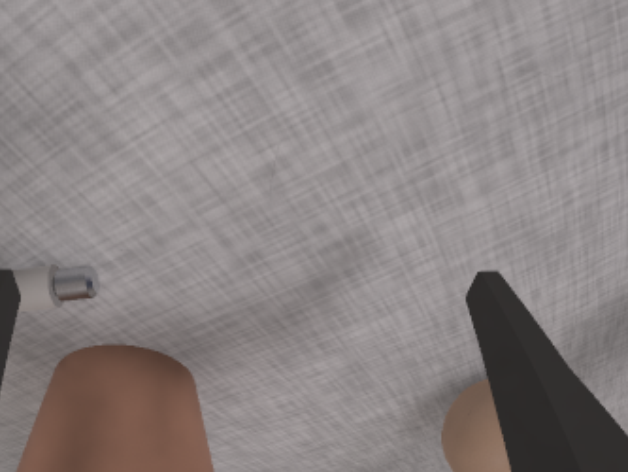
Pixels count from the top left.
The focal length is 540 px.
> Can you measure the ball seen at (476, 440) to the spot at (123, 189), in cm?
18.7 centimeters
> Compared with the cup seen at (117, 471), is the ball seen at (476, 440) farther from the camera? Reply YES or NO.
YES
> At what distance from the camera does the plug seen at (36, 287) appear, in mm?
152 millimeters
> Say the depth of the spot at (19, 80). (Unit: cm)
11.7 centimeters
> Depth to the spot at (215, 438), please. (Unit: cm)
26.7 centimeters
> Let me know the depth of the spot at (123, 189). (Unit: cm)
14.7 centimeters
